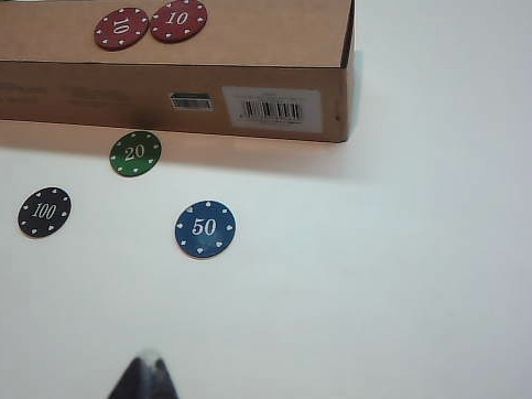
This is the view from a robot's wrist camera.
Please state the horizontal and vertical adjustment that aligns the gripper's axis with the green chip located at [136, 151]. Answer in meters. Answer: left: 0.039 m and down: 0.098 m
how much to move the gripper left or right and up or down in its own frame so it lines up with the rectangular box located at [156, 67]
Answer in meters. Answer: left: 0.020 m and down: 0.030 m
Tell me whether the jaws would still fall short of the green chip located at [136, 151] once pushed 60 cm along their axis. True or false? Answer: false
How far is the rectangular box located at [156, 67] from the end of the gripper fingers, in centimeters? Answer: 23.7 cm
